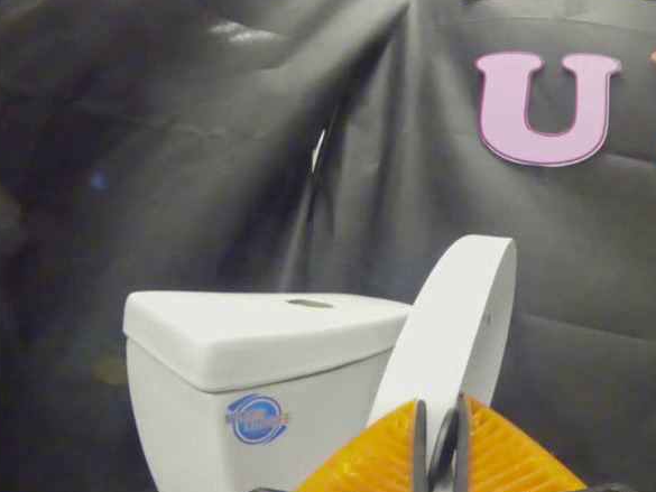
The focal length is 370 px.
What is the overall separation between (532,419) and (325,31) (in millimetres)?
1158

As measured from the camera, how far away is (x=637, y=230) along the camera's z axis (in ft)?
1.802

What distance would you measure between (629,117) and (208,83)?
890 millimetres

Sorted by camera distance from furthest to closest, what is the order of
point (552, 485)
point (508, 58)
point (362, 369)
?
1. point (508, 58)
2. point (362, 369)
3. point (552, 485)

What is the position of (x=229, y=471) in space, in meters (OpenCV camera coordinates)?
(-0.083, 0.171, 0.204)

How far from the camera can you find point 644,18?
1.657ft

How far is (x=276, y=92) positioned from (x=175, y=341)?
0.674 m

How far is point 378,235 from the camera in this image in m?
0.920

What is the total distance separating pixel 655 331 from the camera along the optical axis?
48.5 cm

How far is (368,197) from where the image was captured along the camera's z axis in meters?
0.902

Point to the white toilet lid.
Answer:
[454, 327]

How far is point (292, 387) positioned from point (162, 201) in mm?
499

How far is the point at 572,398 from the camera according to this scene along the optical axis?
0.566 meters

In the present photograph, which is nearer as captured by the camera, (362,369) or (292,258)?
(362,369)

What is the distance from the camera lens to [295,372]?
0.800ft

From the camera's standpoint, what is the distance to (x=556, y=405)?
58.3cm

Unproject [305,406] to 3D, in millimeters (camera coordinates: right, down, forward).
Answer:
(-24, 138, 259)

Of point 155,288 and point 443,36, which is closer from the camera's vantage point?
point 155,288
